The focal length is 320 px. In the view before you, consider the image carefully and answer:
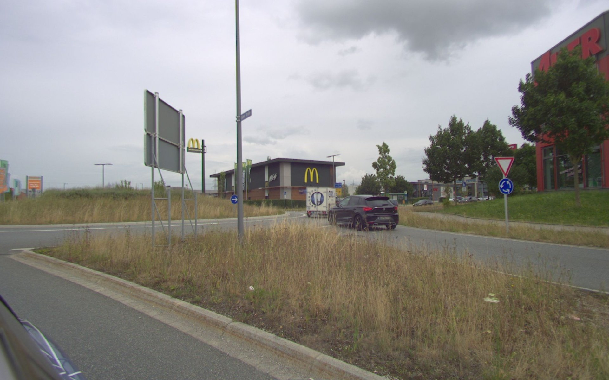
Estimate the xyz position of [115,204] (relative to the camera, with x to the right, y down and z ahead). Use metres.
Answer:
(-11.61, 0.97, 19.92)

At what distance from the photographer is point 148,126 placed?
6880mm

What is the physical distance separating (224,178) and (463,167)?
111ft

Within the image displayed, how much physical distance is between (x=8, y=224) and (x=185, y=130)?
11873mm

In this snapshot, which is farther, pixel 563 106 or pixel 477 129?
pixel 477 129

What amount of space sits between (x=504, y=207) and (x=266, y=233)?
56.2 feet

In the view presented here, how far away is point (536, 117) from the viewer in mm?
15822

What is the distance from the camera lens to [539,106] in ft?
52.2

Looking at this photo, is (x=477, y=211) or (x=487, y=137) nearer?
(x=477, y=211)

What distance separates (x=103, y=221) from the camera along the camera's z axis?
15.6 m

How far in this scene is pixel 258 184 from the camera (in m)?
70.7

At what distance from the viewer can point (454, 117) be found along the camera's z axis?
29.7 metres

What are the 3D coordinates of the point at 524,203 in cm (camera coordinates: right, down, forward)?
(1370, 85, 1930)

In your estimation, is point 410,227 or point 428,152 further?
point 428,152

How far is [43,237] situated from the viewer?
35.8ft

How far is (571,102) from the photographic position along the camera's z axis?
14622 mm

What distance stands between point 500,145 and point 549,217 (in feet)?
65.4

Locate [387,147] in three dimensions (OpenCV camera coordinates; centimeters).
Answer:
(762, -348, 2751)

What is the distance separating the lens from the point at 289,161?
61076 millimetres

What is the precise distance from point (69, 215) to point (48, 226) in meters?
3.02

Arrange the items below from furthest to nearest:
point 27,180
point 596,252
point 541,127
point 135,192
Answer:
point 27,180, point 135,192, point 541,127, point 596,252

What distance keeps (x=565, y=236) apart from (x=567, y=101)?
8.44 meters

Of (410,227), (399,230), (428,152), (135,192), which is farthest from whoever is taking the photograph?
(428,152)
